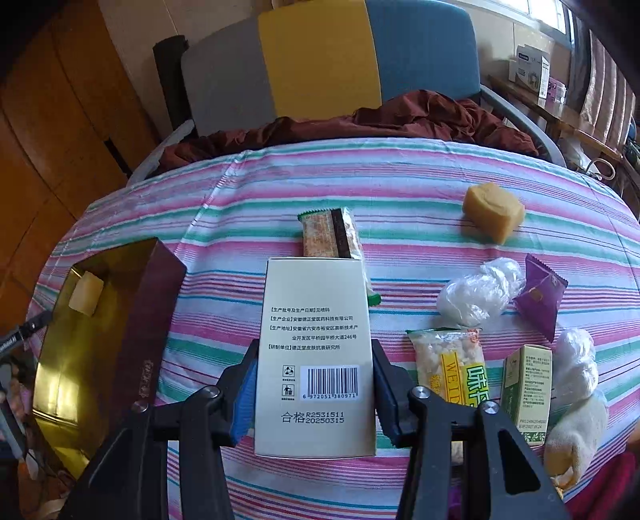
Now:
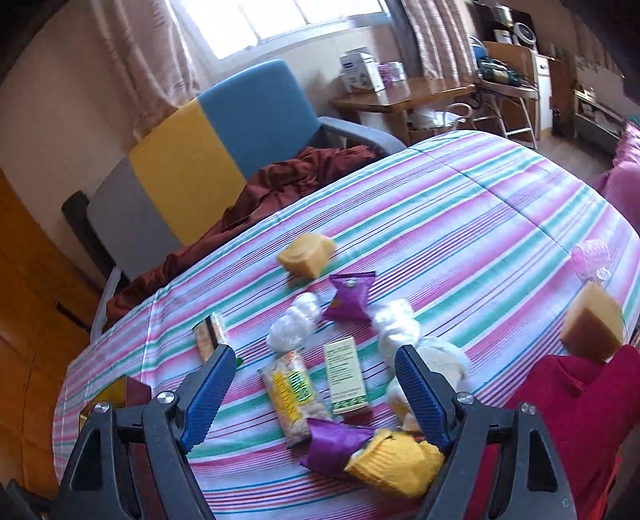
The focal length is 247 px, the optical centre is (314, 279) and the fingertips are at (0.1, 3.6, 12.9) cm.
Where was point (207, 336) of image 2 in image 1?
[329, 236]
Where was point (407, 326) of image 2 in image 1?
[592, 365]
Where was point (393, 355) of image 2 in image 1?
[579, 395]
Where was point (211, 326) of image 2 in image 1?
[342, 225]
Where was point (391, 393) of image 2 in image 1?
[566, 440]
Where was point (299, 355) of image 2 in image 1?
[479, 339]
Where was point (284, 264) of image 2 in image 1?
[470, 204]
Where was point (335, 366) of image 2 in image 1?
[531, 381]
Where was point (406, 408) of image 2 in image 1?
[570, 461]
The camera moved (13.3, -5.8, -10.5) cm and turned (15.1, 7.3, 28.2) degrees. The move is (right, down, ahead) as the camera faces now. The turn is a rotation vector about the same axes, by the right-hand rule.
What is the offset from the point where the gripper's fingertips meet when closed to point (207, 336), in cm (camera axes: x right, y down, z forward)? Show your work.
Match in image 1: (329, 236)
Lens distortion: too large to triangulate
Depth ≈ 31.9 cm
Right of the camera ≈ -15.2 cm
Down from the camera ≈ 8.0 cm
Offset = (right, down, depth) − fingertips = (-15.2, 8.0, 31.9) − (0.1, 3.6, 12.9) = (-15.3, 4.4, 19.0) cm
Would closing now pinch that exact spot? no
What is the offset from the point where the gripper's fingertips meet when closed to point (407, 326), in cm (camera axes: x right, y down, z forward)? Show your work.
Match in image 1: (592, 365)
Lens distortion: too large to triangulate
Depth ≈ 20.6 cm
Right of the camera ≈ 8.2 cm
Down from the camera ≈ 4.2 cm
Offset = (right, down, depth) − fingertips = (8.2, 4.2, 20.6) − (0.1, 3.6, 12.9) = (8.1, 0.6, 7.7) cm
Would closing now pinch that exact spot? no
